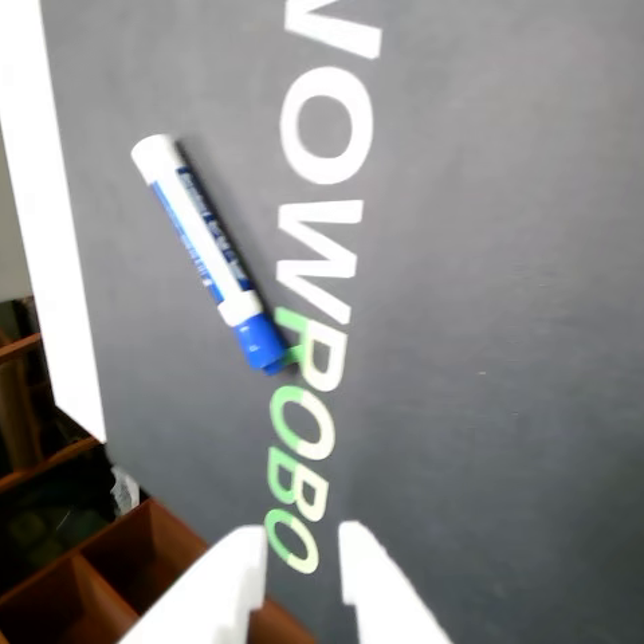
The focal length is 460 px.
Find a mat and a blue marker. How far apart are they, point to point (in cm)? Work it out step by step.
Mat: at (529, 337), depth ≈ 14.8 cm
Blue marker: at (209, 254), depth ≈ 20.8 cm
Gap in the image plane ≈ 12.0 cm
Depth gap = 20.8 − 14.8 = 6.0 cm
Straight-line distance = √(gap in the image plane² + depth gap²) = √(12.0² + 6.0²) = 13.4 cm
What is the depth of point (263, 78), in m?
0.177
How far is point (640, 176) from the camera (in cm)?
11.8
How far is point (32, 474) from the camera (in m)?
1.518
